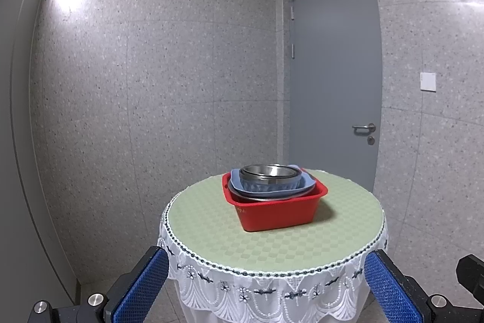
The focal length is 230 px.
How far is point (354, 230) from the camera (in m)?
0.478
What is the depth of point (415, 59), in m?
0.866
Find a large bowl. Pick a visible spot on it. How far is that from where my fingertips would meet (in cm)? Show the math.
Where the fingertips would meet: at (264, 238), depth ≈ 13.1 cm
Large bowl: at (257, 177), depth ≈ 49.2 cm
Ahead = object depth − fingertip depth = 49.2 − 13.1 = 36.1 cm
Right of the fingertips ≈ -1.6 cm
Down from the fingertips ≈ -3.3 cm
Total distance = √(ahead² + right² + down²) = √(36.1² + (-1.6)² + (-3.3)²) = 36.3 cm
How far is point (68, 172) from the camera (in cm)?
111.2
